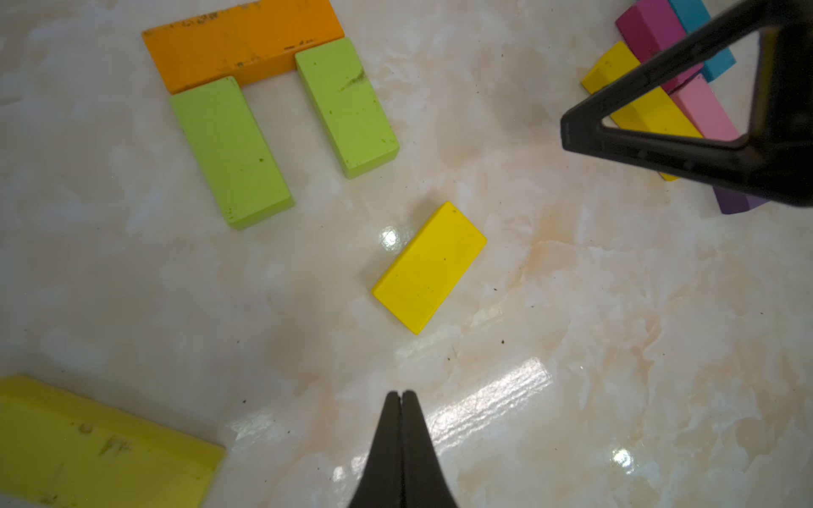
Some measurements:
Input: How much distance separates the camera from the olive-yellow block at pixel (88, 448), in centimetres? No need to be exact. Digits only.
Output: 11
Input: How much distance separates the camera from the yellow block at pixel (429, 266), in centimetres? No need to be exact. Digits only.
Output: 14
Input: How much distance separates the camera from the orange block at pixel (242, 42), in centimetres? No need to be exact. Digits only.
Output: 13
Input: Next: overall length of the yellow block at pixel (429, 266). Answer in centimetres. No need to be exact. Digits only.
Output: 6
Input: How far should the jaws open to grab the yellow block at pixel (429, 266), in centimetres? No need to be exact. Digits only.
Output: 3
